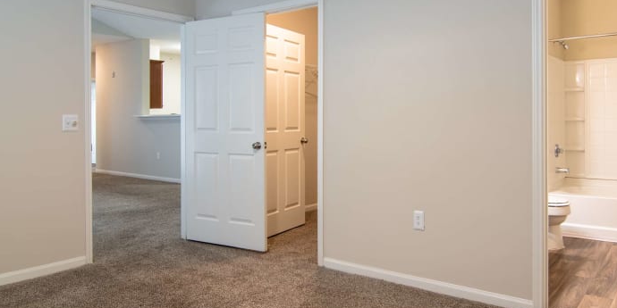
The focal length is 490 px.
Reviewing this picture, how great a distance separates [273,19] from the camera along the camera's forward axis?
206 inches

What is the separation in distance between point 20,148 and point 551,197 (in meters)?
4.38

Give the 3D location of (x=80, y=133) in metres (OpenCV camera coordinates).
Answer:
(-1.68, -0.15, 3.78)

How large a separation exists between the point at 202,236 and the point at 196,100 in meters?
1.21

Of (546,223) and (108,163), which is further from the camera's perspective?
(108,163)

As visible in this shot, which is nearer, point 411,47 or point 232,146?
point 411,47

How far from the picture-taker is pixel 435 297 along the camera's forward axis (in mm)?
2967

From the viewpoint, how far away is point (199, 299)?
301cm

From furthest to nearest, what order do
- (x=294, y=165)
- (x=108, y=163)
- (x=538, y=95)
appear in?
(x=108, y=163) > (x=294, y=165) > (x=538, y=95)

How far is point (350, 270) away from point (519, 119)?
62.1 inches

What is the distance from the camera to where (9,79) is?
342 centimetres

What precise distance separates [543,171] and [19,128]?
133 inches

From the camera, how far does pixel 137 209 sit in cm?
610

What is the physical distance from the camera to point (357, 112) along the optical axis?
11.4 feet

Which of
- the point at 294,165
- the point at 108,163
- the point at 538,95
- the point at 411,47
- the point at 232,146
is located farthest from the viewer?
the point at 108,163

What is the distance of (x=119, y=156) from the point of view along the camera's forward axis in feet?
32.6

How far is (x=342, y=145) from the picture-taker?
11.7ft

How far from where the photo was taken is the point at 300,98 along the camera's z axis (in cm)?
505

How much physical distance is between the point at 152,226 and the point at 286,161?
1.54 metres

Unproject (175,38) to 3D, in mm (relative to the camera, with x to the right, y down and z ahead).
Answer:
(-2527, -2212, 9669)

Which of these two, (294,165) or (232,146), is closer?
(232,146)

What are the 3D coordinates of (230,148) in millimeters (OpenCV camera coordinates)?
(-656, -45, 4232)

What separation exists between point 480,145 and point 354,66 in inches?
42.5
